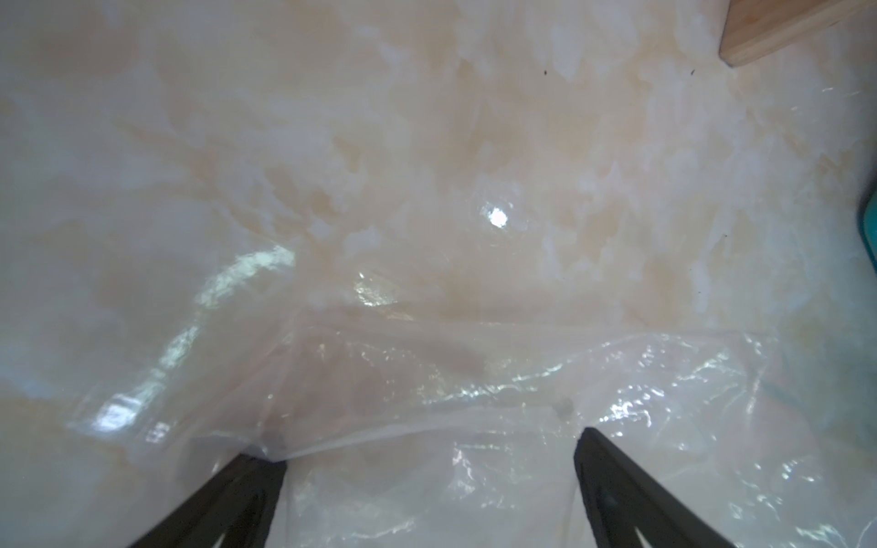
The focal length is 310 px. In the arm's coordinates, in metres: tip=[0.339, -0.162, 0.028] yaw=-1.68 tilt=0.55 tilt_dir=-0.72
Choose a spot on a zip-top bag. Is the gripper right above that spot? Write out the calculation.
Zip-top bag: pixel (427, 394)
Where the gripper would land: (417, 415)
Gap right in the image: about 0.004 m
Gap up in the image: about 0.007 m
Image right, in the arm's axes = (cos(yaw), sin(yaw)) = (cos(-1.68), sin(-1.68)) = (-0.109, -0.994)
Image up, in the arm's axes = (-sin(yaw), cos(yaw)) = (0.994, -0.109)
Move = gap right * image right + gap up * image up = 0.004 * (-0.109, -0.994) + 0.007 * (0.994, -0.109) = (0.007, -0.005) m
Target = tip + move = (0.339, -0.162) + (0.007, -0.005) = (0.346, -0.167) m
Length of the move = sqrt(0.007^2 + (-0.005)^2) = 0.009 m
Lined up (within 0.02 m)? 0.009 < 0.02, so yes
